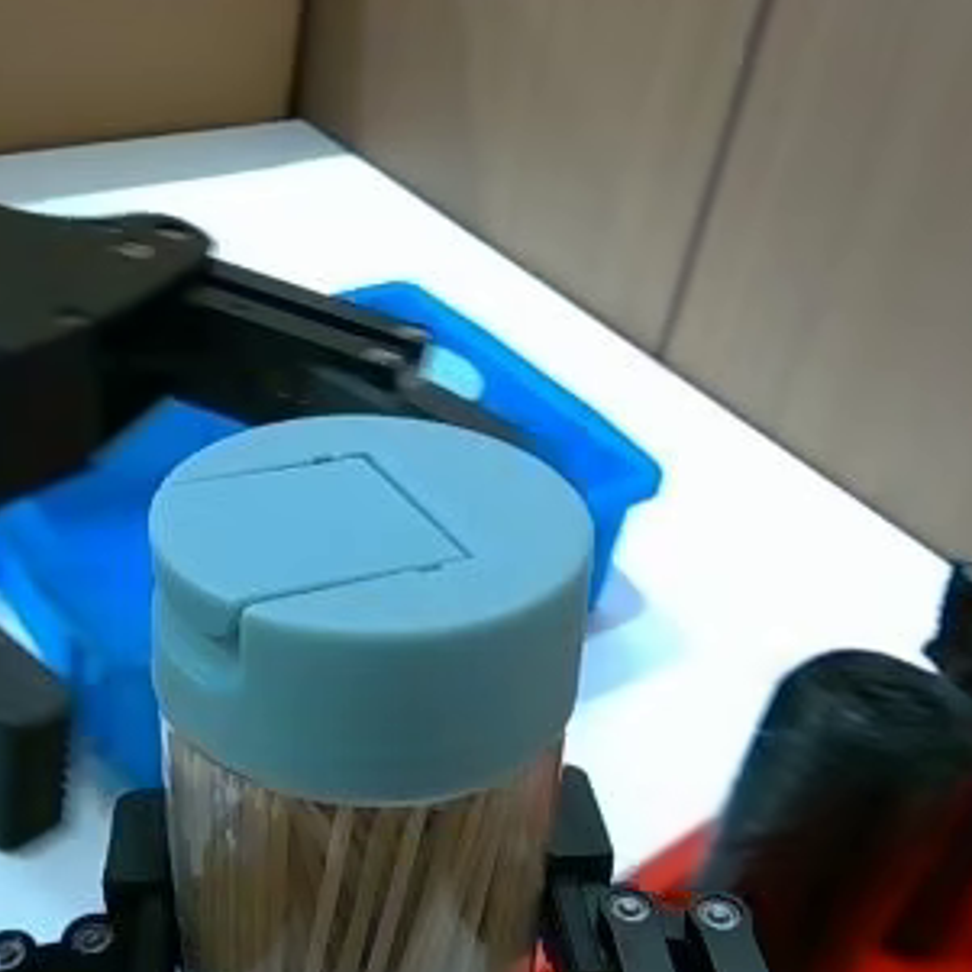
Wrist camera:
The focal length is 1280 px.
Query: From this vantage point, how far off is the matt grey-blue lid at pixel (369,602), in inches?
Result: 4.6 inches
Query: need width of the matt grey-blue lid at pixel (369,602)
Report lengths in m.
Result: 0.042 meters
